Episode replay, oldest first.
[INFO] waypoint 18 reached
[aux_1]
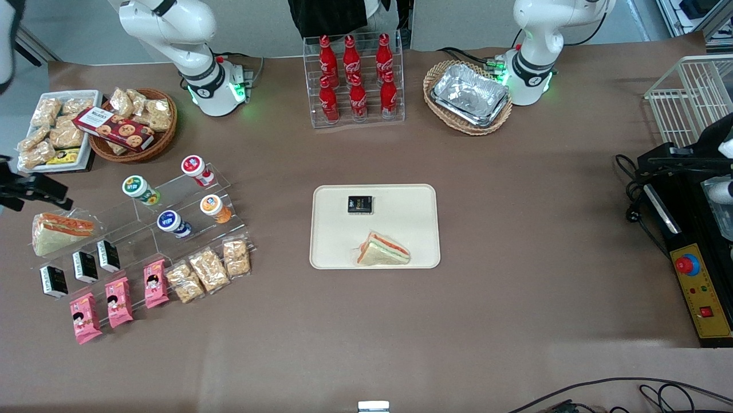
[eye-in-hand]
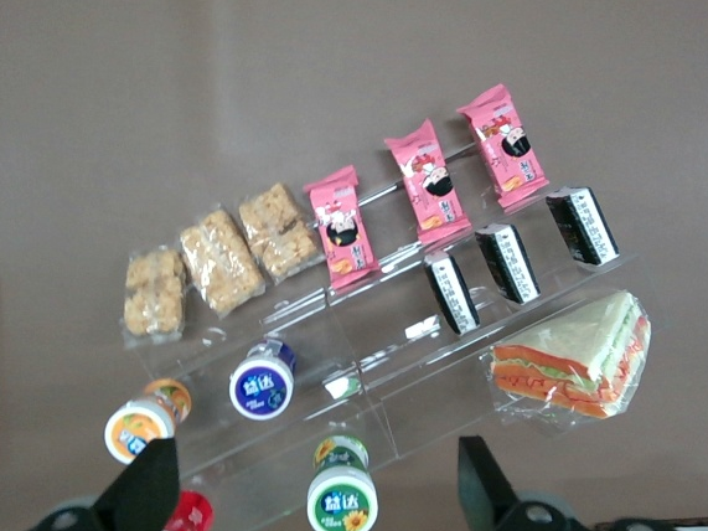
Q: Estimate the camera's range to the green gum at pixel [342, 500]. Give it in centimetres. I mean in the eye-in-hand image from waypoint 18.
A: 36.4
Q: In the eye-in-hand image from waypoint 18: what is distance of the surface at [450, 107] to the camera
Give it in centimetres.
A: 57.3
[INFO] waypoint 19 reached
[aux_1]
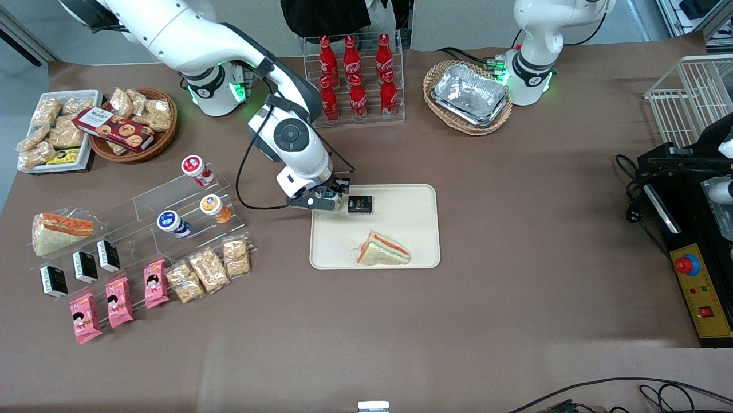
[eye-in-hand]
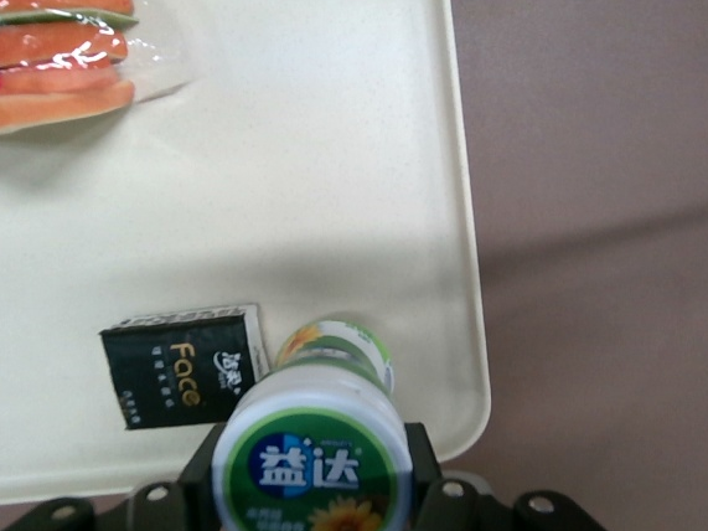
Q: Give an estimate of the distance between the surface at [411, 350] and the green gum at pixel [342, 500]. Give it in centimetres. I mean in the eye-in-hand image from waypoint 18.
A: 25.3
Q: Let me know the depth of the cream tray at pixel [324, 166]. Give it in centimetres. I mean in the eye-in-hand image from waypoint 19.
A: 22.9
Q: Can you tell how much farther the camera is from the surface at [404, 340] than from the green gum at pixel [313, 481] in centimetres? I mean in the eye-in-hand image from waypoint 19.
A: 12.0
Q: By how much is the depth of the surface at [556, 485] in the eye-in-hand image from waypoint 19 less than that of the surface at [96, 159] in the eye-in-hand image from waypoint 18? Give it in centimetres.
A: 30.5
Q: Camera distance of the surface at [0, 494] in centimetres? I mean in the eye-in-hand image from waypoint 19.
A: 27.7
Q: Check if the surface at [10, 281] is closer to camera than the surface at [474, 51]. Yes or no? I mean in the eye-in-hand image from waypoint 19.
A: No
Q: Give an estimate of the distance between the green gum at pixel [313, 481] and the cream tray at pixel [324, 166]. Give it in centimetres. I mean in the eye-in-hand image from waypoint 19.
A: 14.8
